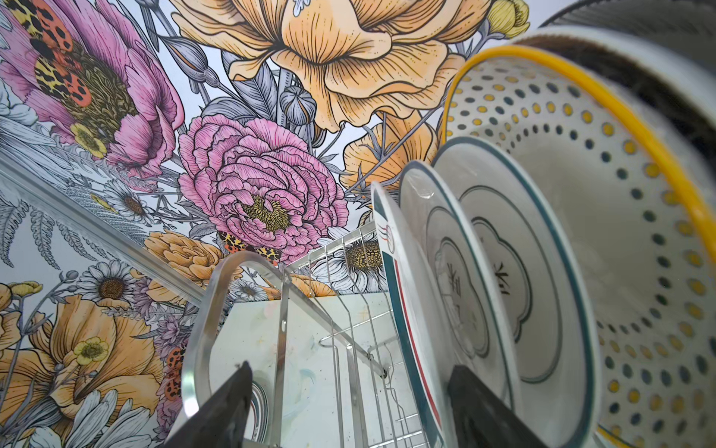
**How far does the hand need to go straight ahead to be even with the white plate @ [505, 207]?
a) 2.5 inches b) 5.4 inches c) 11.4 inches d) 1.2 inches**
a

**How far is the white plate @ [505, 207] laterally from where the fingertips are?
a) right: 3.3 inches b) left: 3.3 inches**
a

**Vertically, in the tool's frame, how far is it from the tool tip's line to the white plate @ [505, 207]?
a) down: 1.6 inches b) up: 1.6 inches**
b

